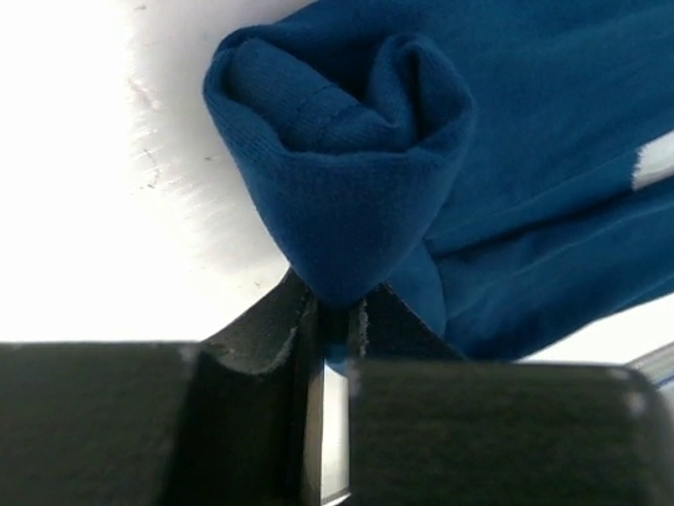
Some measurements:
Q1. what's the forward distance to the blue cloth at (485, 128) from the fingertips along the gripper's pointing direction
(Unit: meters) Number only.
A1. 0.021

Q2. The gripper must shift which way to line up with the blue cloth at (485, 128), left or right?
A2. right

